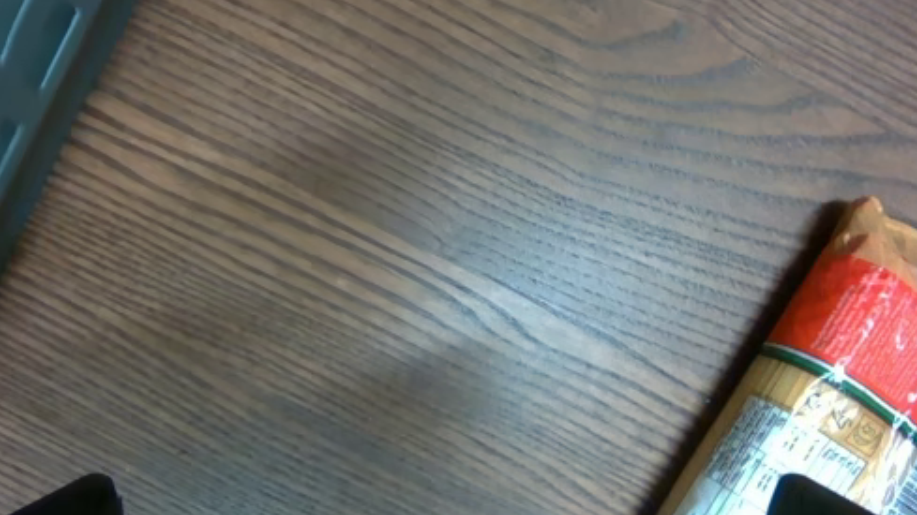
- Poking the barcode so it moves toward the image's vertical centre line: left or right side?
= right
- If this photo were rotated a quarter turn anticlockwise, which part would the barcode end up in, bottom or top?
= top
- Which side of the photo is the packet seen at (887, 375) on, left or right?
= right
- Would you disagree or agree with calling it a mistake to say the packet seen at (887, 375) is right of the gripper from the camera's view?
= disagree
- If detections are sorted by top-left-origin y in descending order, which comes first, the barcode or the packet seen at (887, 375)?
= the barcode
